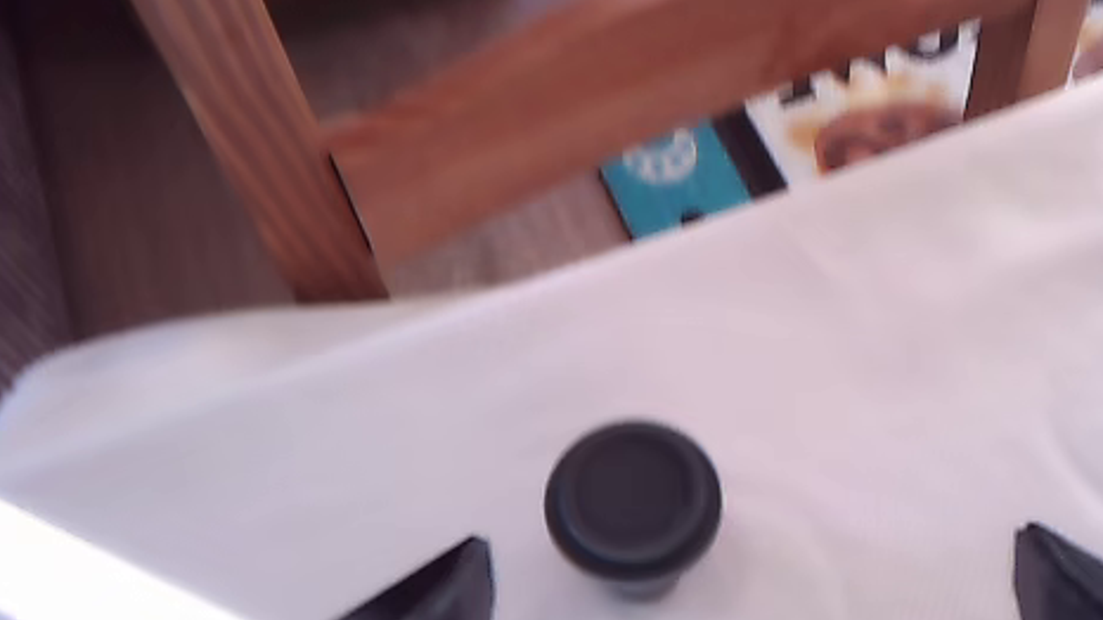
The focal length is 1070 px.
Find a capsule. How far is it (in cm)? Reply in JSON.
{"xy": [633, 502], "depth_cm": 22.9}
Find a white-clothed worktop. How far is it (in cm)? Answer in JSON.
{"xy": [1007, 341], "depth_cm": 29.4}
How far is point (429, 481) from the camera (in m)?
0.266
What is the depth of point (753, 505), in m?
0.266
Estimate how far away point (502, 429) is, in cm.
27.6
